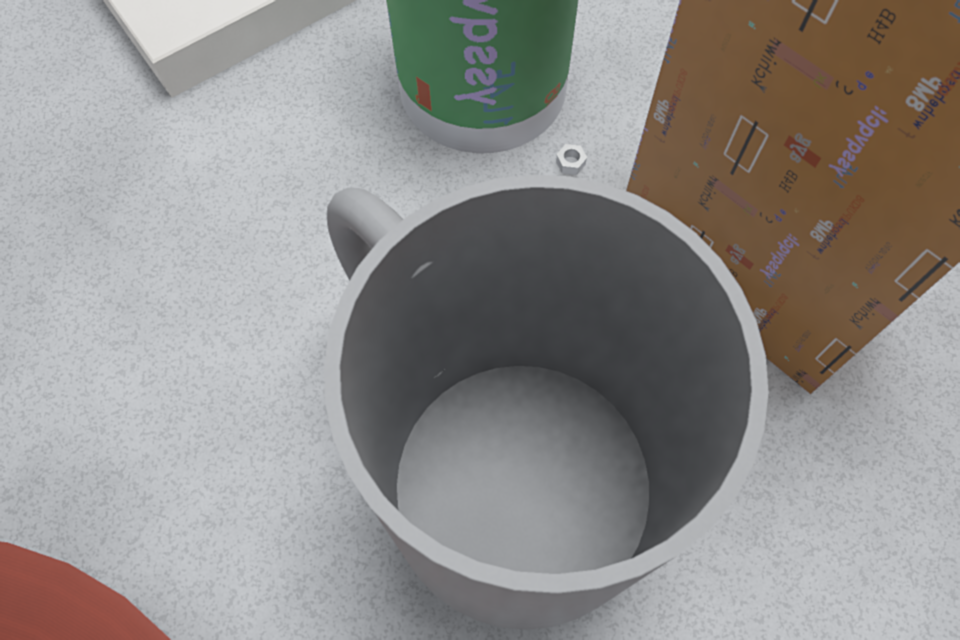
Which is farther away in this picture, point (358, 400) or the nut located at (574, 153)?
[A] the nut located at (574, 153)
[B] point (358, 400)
[A] the nut located at (574, 153)
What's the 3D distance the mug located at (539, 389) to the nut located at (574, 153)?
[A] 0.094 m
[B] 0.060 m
[A] 0.094 m
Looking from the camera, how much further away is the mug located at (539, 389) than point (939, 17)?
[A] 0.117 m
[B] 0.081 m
[A] 0.117 m
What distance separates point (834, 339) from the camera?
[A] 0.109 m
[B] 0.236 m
[B] 0.236 m
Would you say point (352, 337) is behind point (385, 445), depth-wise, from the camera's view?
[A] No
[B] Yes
[A] No
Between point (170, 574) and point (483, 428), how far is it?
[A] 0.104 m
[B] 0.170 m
[A] 0.104 m
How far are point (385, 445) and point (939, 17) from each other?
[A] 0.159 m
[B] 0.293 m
[A] 0.159 m
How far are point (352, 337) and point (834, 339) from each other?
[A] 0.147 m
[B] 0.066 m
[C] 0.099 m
[A] 0.147 m
